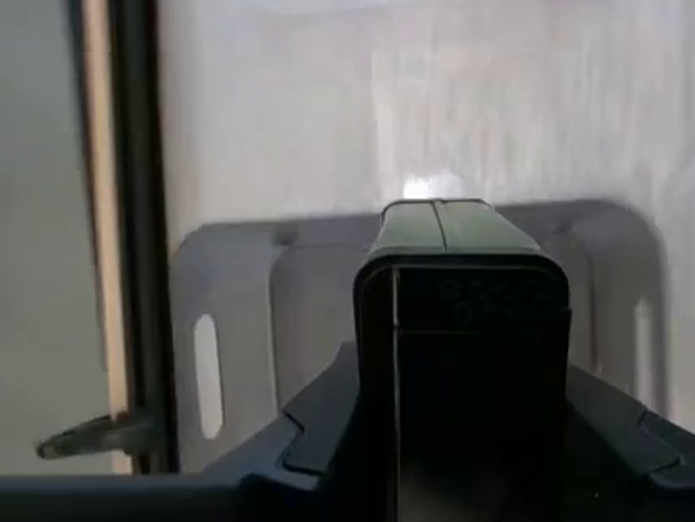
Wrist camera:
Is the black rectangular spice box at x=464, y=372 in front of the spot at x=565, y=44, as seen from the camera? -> Yes.
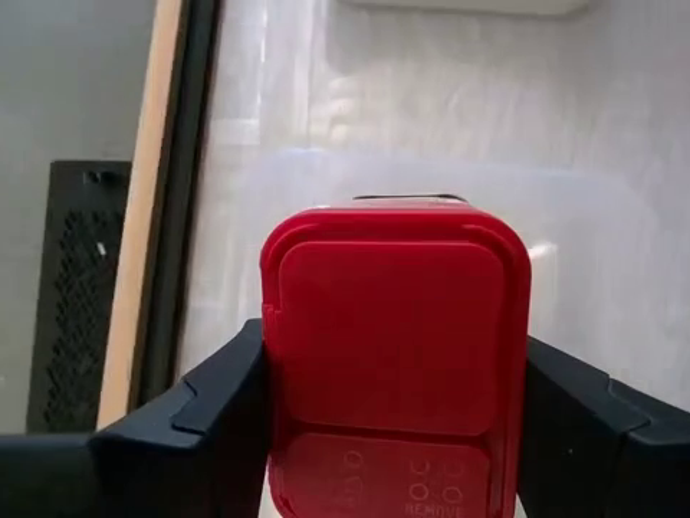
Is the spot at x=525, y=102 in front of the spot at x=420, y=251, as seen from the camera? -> No.
